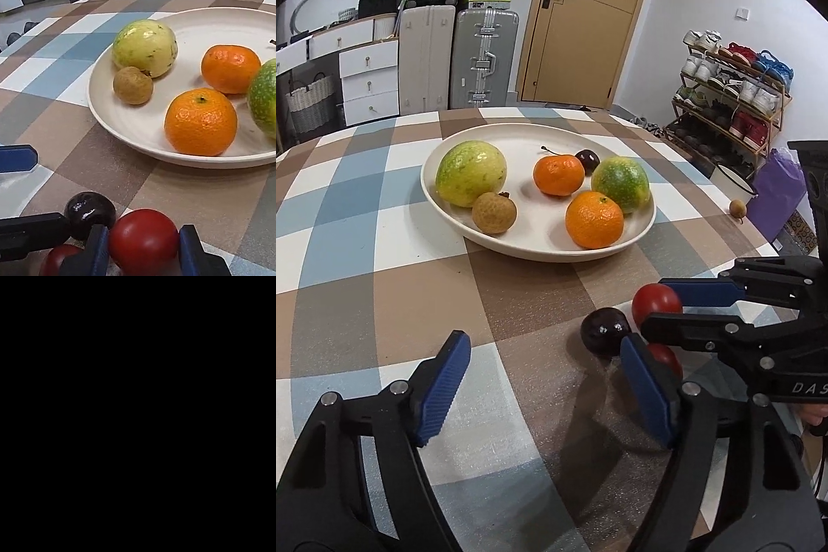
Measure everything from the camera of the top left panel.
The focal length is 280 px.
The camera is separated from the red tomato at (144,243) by 0.115 m.
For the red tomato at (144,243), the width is 0.032 m.
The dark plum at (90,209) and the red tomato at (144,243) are 0.045 m apart.
